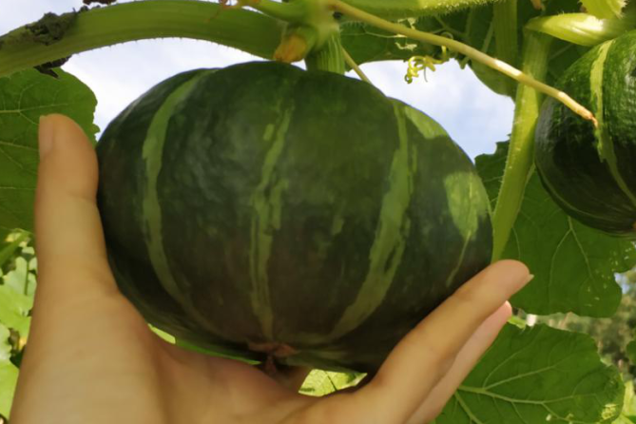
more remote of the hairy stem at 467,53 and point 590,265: point 590,265
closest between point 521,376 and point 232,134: point 232,134
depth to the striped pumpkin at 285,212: 426mm
